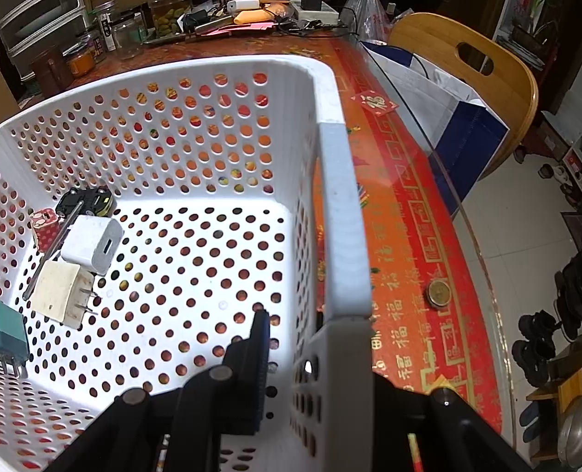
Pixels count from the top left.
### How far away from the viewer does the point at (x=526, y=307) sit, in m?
The point at (x=526, y=307) sits about 0.960 m away.

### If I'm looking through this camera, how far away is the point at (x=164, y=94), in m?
Somewhere near 0.154 m.

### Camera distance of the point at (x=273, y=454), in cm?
About 11.4 cm.

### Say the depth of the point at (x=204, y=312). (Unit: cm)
Roughly 18.1 cm from the viewpoint.

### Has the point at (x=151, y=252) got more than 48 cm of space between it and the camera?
Nope

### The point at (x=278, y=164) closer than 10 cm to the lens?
Nope

